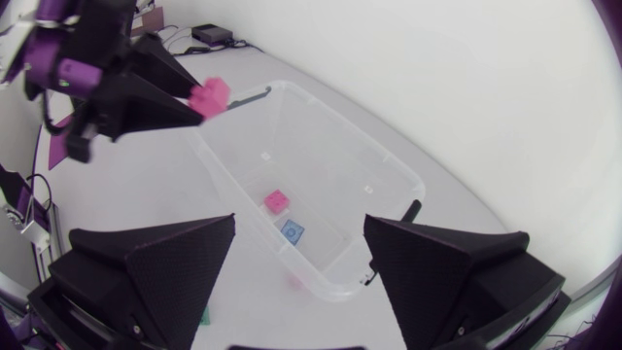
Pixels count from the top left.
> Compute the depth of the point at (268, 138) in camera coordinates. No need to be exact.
421 mm
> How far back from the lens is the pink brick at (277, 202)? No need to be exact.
377 mm
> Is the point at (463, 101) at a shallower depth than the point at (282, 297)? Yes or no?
No
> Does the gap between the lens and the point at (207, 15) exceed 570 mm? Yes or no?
Yes
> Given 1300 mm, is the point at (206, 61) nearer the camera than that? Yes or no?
Yes
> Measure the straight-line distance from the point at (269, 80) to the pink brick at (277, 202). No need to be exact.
469 mm
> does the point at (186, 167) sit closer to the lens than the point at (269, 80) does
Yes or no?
Yes
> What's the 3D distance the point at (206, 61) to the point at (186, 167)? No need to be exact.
526 mm
